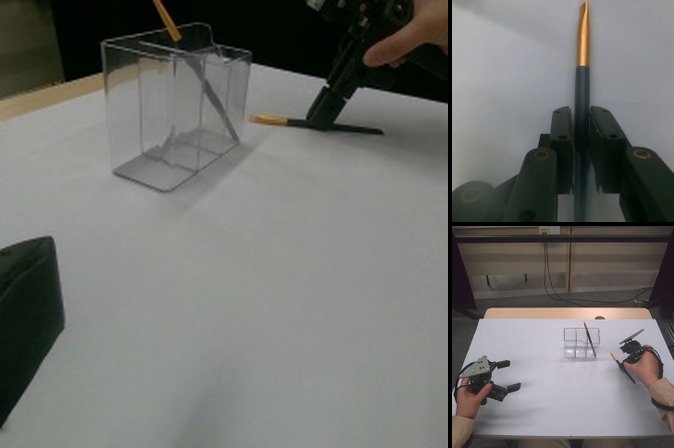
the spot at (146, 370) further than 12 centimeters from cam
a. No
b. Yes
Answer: b.
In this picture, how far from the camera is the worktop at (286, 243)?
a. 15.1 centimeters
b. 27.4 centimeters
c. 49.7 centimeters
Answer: b.
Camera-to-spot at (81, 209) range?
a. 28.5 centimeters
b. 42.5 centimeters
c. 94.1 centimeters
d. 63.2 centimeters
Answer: a.
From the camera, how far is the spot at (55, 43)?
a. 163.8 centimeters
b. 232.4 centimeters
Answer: a.
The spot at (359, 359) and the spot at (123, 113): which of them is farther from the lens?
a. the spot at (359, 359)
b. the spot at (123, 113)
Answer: b.
